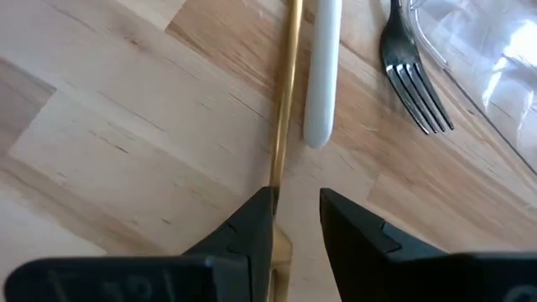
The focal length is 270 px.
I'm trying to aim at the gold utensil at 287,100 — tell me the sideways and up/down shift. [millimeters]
left 5, up 34
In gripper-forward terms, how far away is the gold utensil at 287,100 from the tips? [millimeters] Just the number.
28
